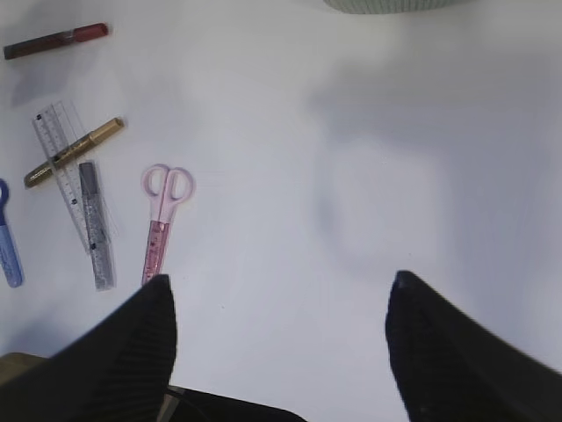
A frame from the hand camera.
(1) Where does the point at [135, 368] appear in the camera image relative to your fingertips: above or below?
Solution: The point at [135, 368] appears below the fingertips in the camera image.
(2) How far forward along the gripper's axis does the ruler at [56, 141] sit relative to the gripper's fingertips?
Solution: The ruler at [56, 141]: 350 mm.
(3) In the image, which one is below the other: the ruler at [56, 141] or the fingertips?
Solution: The fingertips appear below the ruler at [56, 141] in the image.
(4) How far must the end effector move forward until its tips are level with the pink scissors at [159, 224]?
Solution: The pink scissors at [159, 224] is 278 mm ahead.
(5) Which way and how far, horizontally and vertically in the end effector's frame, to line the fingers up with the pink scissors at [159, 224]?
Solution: You'd move 112 mm left and 130 mm down.
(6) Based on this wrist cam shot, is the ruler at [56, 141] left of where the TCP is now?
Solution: Yes.
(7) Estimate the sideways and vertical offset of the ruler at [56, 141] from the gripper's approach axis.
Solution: The gripper should go 229 mm left and 67 mm down.
